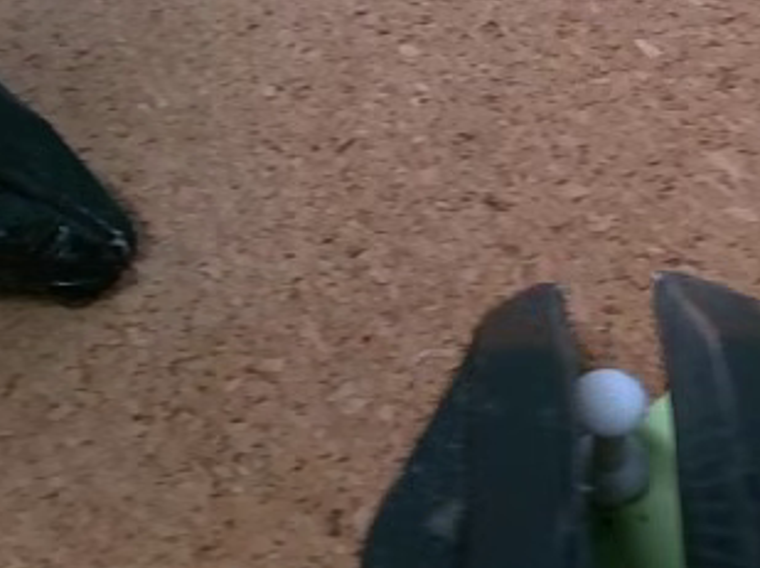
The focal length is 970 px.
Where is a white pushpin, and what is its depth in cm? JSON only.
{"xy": [611, 397], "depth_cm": 8.9}
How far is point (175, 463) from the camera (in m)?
0.107
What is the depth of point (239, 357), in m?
0.115
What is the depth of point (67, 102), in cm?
15.2
